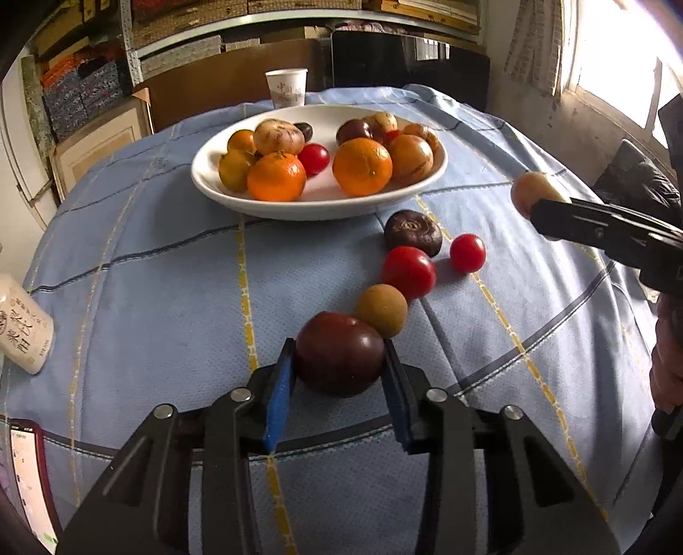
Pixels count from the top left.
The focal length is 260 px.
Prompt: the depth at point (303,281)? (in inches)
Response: 6.6 inches

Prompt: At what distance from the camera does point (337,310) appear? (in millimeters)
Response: 154 millimeters

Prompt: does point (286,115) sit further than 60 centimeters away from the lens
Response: No

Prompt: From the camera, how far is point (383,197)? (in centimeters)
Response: 16.3 centimeters

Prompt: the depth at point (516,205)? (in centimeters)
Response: 11.5 centimeters

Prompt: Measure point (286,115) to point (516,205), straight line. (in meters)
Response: 0.311 meters

